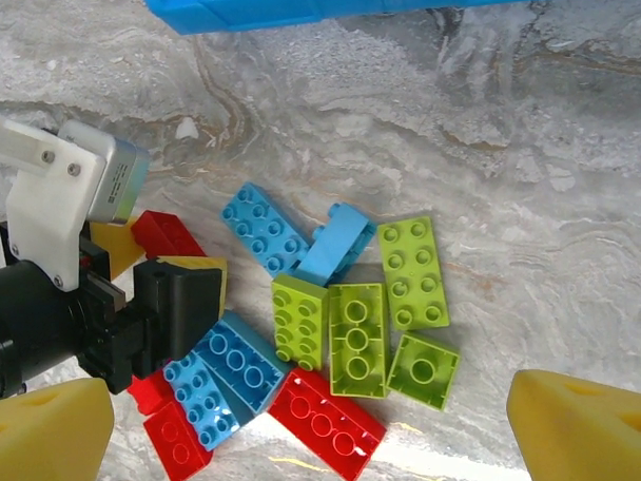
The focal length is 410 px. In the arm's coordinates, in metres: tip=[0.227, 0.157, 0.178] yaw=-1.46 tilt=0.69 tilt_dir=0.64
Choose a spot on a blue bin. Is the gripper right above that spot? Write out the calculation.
Blue bin: pixel (283, 3)
Going straight down, the gripper lands at: (410, 334)
Error right in the image ≈ -0.060 m
Error up in the image ≈ 0.197 m
Image right, in the arm's axes = (cos(yaw), sin(yaw)) = (cos(-1.46), sin(-1.46)) = (0.111, -0.994)
Image up, in the arm's axes = (-sin(yaw), cos(yaw)) = (0.994, 0.111)
Move = error right × image right + error up × image up = -0.060 × (0.111, -0.994) + 0.197 × (0.994, 0.111) = (0.189, 0.082) m
New position = tip + move = (0.227, 0.157) + (0.189, 0.082) = (0.416, 0.239) m
Length of the move = √(0.189² + 0.082²) = 0.206 m
Lined up (within 0.02 m)? 0.206 ≥ 0.02, so no
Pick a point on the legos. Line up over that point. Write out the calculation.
Legos: pixel (356, 338)
Going straight down, the gripper lands at: (410, 334)
Error right in the image ≈ -0.031 m
Error up in the image ≈ -0.003 m
Image right, in the arm's axes = (cos(yaw), sin(yaw)) = (cos(-1.46), sin(-1.46)) = (0.111, -0.994)
Image up, in the arm's axes = (-sin(yaw), cos(yaw)) = (0.994, 0.111)
Move = error right × image right + error up × image up = -0.031 × (0.111, -0.994) + (-0.003) × (0.994, 0.111) = (-0.006, 0.030) m
New position = tip + move = (0.227, 0.157) + (-0.006, 0.030) = (0.221, 0.187) m
Length of the move = √((-0.006)² + 0.030²) = 0.031 m
Lined up already (within 0.02 m)? 0.031 ≥ 0.02, so no
